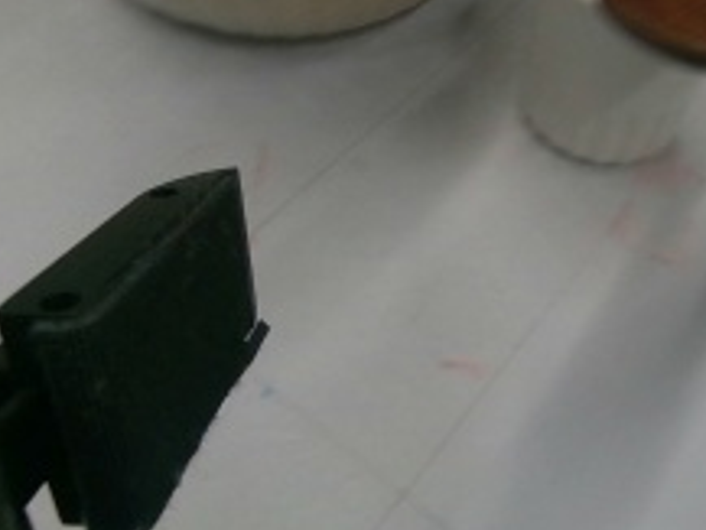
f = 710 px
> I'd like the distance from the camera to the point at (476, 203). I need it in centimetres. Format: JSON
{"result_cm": 24.4}
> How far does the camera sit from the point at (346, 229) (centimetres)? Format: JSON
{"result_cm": 24.1}
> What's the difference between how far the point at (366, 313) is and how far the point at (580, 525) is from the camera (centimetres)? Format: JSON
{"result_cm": 3.9}
